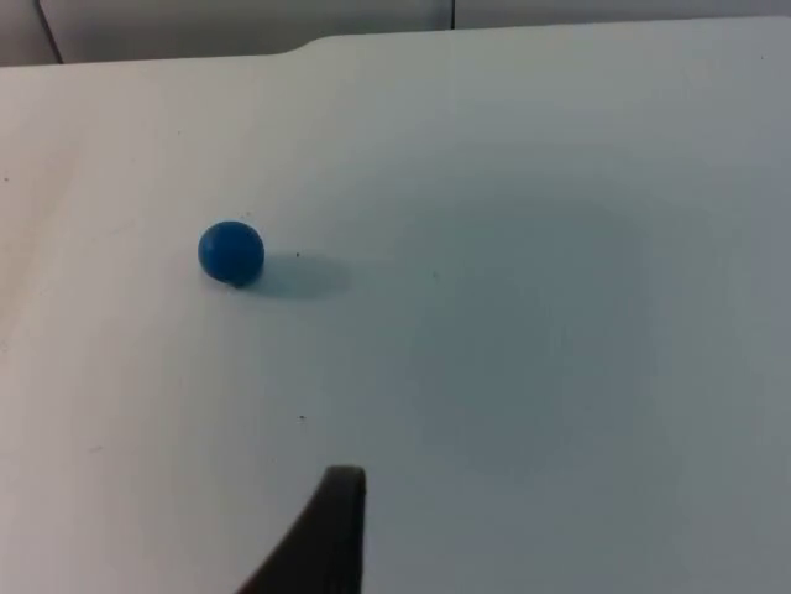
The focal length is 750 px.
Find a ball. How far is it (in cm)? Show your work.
Location: (232, 254)
Endpoints: (198, 254), (265, 254)
Size in pixels = 265 - 198 = 67 px
Actual size: about 4.3 cm
Depth = focal length * actual size / size in pixels = 750 * 4.3 / 67 = 48.1 cm
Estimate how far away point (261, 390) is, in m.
0.46
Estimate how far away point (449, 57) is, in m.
0.71
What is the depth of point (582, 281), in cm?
51.3
